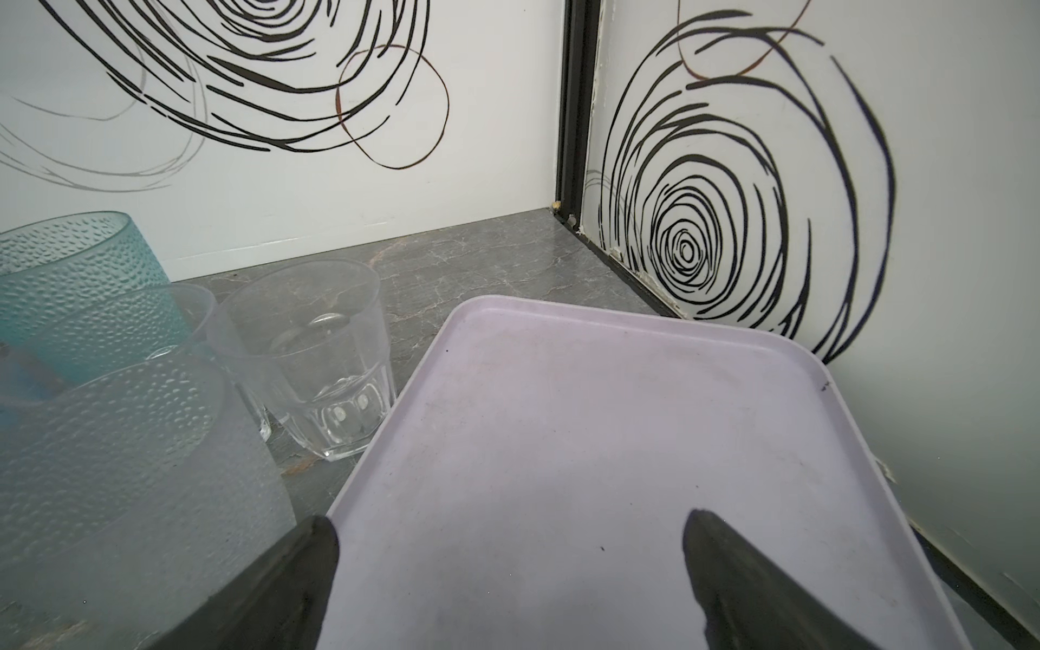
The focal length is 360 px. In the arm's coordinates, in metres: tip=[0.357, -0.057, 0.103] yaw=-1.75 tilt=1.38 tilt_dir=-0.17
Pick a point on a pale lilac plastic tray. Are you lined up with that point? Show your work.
Pale lilac plastic tray: at (572, 423)
Where the gripper would land if lowered vertically: (518, 646)
Error right in the image ≈ 0.039 m
Error up in the image ≈ 0.106 m
Image right, in the arm's axes = (cos(yaw), sin(yaw)) = (cos(-1.75), sin(-1.75)) = (-0.178, -0.984)
Image up, in the arm's axes = (-sin(yaw), cos(yaw)) = (0.984, -0.178)
Move = error right * image right + error up * image up = 0.039 * (-0.178, -0.984) + 0.106 * (0.984, -0.178) = (0.097, -0.057) m
New position = tip + move = (0.357, -0.057) + (0.097, -0.057) = (0.454, -0.114) m
Distance to move = sqrt(0.097^2 + (-0.057)^2) = 0.113 m
Lined up (within 0.02 m)? 0.113 >= 0.02, so no
